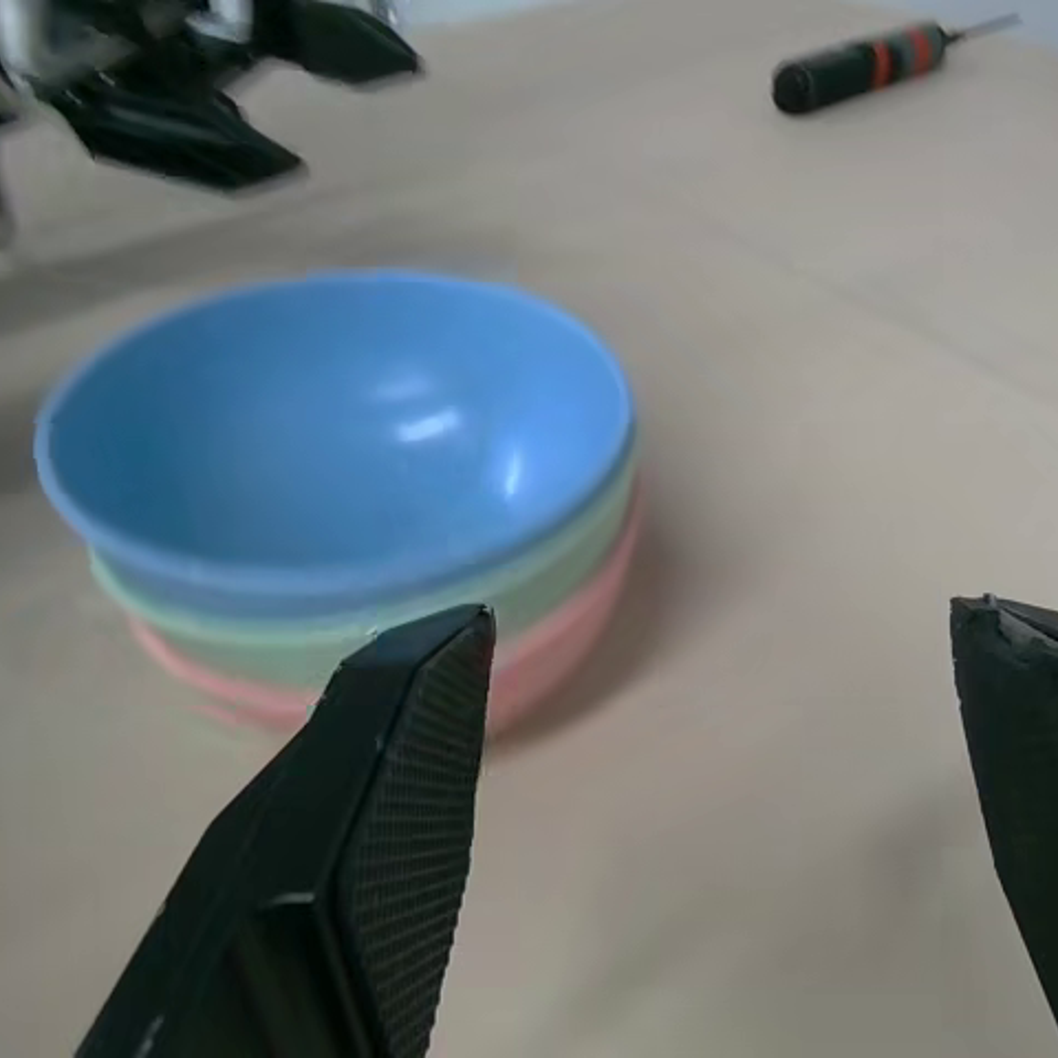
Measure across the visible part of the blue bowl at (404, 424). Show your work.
Physical span ~ 13.2 cm
Endpoints: (54, 502), (622, 376)
Span in the image = sqrt((622 - 54)**2 + (502 - 376)**2) = 582 px
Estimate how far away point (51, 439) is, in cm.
19.5
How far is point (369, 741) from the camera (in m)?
0.068
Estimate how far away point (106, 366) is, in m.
0.218
